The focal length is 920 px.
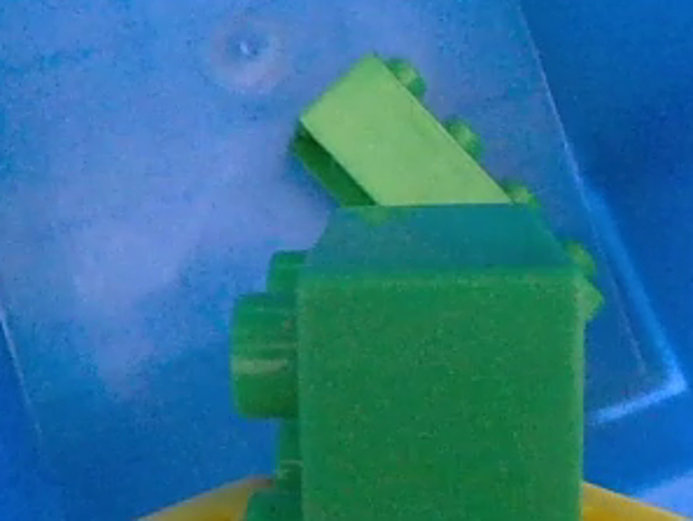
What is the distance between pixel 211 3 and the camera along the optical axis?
0.631 ft

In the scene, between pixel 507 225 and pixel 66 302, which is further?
pixel 66 302

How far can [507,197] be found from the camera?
166 mm

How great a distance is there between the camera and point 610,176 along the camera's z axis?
189 millimetres

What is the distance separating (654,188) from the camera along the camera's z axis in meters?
0.173

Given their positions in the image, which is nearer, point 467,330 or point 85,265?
point 467,330

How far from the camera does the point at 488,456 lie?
63 millimetres

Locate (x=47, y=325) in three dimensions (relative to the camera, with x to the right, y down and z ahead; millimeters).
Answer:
(-59, 13, 186)

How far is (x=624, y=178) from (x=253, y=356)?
0.438ft

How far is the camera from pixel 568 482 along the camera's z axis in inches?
2.46

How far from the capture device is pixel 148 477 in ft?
0.614

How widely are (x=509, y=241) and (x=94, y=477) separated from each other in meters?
0.138

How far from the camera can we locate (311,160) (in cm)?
18.2

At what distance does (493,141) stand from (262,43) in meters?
0.054

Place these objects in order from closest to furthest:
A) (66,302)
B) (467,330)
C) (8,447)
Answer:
(467,330)
(8,447)
(66,302)

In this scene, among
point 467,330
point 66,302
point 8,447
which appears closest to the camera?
point 467,330

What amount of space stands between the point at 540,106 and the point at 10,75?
0.366 feet

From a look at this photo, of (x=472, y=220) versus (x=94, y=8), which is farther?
(x=94, y=8)

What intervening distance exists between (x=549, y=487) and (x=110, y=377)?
138 millimetres

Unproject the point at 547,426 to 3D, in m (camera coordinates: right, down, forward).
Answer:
(0.014, 0.011, 0.062)

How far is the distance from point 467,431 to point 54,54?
0.500 ft

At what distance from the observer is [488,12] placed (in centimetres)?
19.9

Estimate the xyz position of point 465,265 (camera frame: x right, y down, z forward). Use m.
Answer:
(0.008, 0.000, 0.063)
